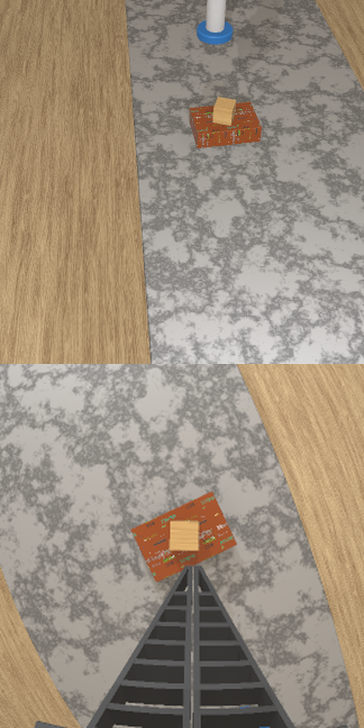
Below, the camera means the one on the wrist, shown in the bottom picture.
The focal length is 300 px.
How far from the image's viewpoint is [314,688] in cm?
49.4

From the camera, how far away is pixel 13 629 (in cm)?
130.9

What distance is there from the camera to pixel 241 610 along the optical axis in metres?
0.479

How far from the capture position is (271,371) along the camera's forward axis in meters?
1.136

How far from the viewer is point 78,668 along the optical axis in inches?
19.75

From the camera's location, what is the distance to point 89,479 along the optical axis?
1.520ft

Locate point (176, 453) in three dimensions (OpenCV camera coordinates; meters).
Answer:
(-0.010, -0.142, 0.455)

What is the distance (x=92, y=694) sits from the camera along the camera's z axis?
0.507m

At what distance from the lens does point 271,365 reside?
3.715 feet

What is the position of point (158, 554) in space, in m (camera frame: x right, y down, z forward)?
(-0.034, 0.012, 0.435)

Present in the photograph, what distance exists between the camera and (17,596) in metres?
0.491
